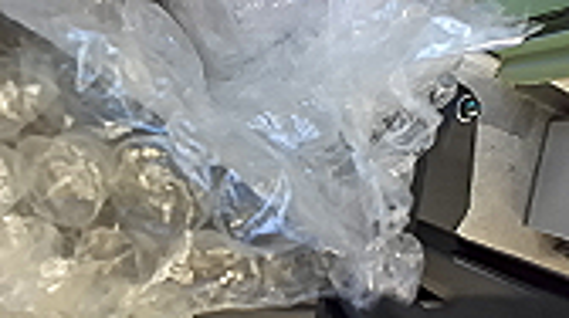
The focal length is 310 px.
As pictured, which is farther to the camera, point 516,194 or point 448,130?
point 516,194

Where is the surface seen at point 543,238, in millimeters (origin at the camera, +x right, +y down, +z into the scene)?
(1057, 325, 1251)

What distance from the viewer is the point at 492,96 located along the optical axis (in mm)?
1055

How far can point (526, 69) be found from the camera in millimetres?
966

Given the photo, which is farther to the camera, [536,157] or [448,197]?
[536,157]

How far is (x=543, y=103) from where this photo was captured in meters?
1.14

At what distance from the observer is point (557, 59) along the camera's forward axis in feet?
2.96

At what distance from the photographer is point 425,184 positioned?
55.6 cm

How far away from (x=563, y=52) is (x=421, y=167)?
73.5cm

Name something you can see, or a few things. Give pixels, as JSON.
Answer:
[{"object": "bag", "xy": [289, 103]}]

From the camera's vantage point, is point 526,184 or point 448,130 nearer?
point 448,130

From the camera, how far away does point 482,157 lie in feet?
3.52

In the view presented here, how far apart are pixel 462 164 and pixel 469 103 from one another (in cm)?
11.7

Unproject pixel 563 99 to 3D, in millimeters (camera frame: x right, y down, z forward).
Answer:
(1040, -221, 1141)

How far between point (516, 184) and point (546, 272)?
112.0cm

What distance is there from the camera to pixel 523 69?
3.190ft

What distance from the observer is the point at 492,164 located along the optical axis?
3.601ft

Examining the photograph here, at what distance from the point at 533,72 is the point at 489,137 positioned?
23.4 cm
